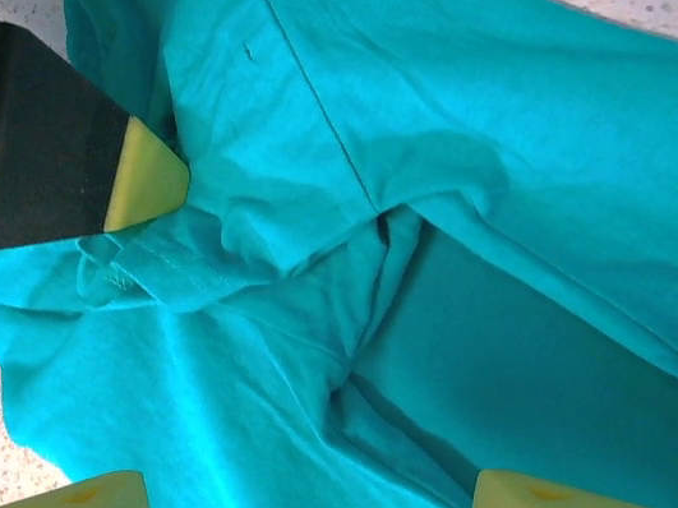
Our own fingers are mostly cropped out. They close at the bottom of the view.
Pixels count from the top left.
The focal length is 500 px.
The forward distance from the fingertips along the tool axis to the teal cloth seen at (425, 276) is 7.2 cm.
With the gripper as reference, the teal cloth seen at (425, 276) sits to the right.
